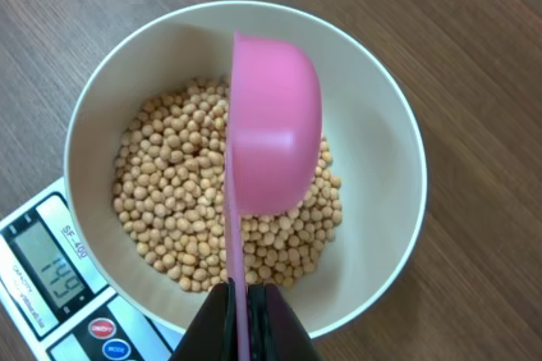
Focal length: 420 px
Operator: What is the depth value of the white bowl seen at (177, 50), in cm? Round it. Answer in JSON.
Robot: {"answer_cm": 23}
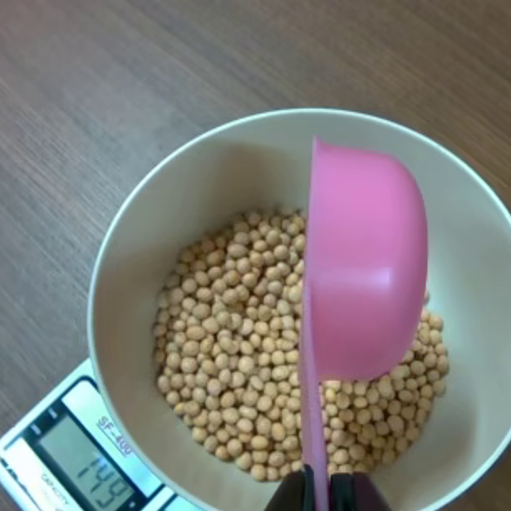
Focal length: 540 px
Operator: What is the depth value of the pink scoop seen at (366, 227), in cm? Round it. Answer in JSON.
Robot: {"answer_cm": 13}
